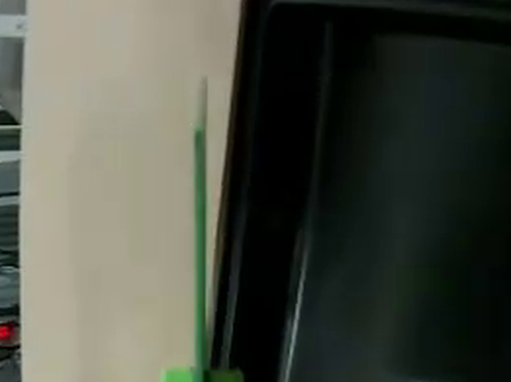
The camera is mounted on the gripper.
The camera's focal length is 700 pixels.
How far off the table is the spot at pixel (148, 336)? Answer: 0.0 cm
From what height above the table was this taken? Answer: 16.6 cm
